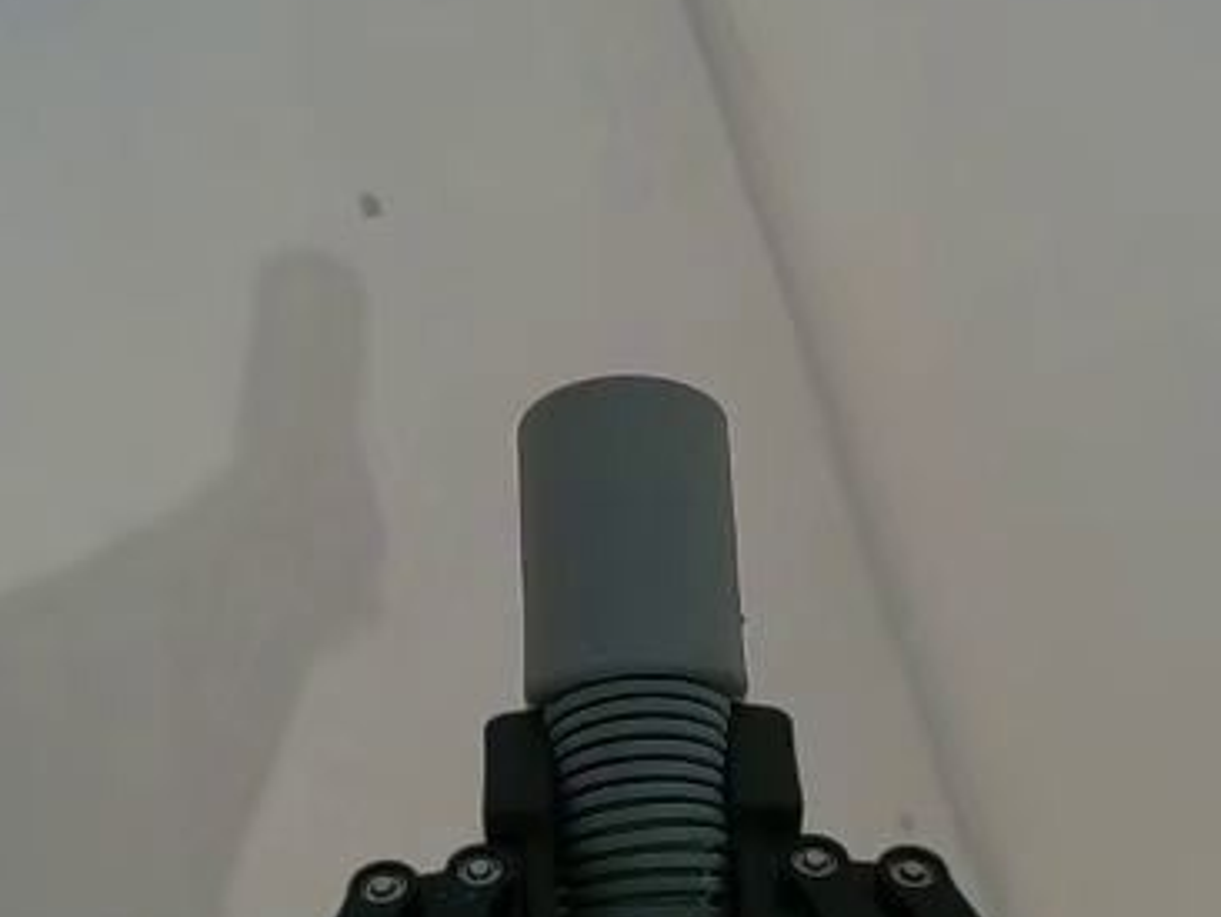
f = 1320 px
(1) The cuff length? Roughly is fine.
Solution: 4 centimetres
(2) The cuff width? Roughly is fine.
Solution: 3 centimetres
